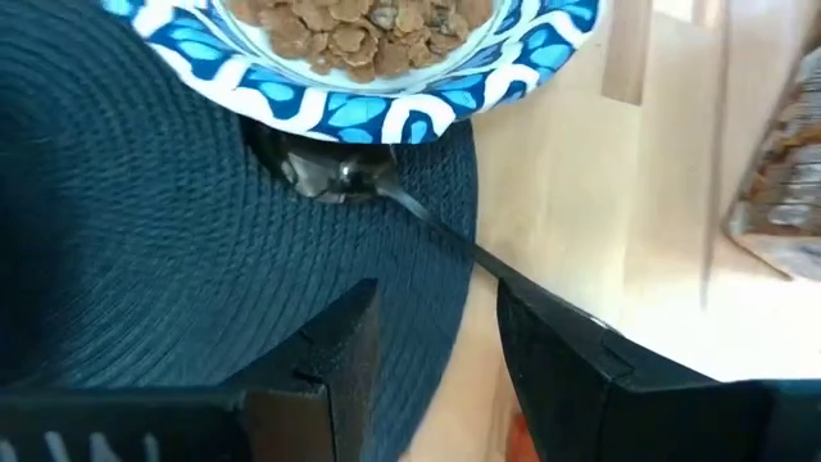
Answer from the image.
Query: in gripper frame, up/down to the dark spoon at (x=336, y=176) in metres?
Result: 0.016 m up
Query: distance from camera to the dark spoon at (x=336, y=176) in metres?
Result: 0.169 m
Query: Looking at the image, how far left or right of the fingertips is the dark spoon at (x=336, y=176) in metres?
Result: 0.039 m left
